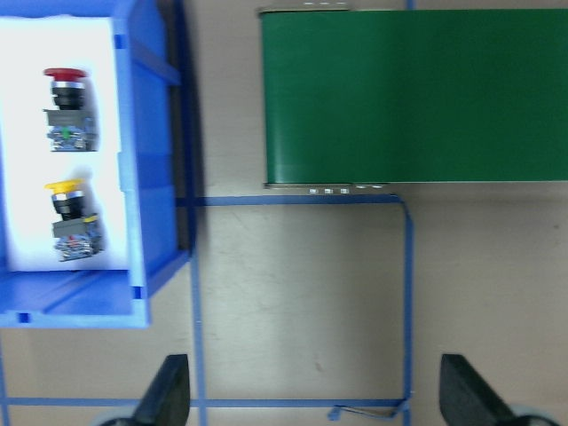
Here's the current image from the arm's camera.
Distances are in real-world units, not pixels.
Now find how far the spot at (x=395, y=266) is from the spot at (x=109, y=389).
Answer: 14.3in
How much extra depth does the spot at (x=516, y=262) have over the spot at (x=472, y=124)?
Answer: 3.3in
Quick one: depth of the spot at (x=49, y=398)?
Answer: 19.0in
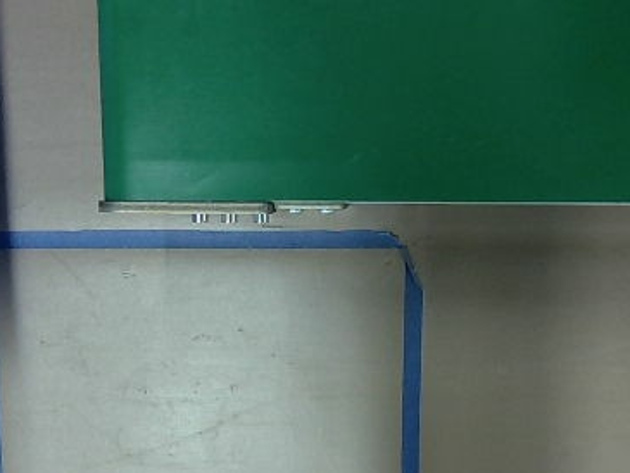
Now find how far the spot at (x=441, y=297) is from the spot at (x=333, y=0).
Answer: 6.6in
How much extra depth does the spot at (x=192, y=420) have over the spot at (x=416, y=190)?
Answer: 3.3in
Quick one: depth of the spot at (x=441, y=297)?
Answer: 17.2in
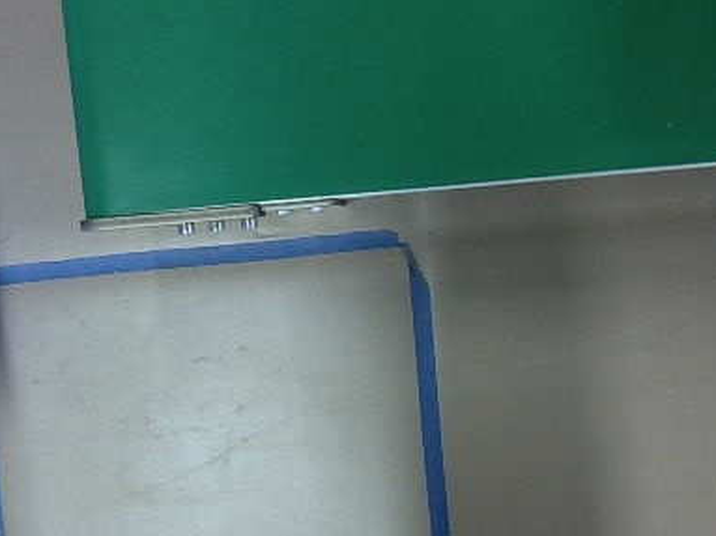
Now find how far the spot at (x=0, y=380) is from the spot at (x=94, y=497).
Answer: 3.2in
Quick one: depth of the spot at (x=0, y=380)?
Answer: 18.1in
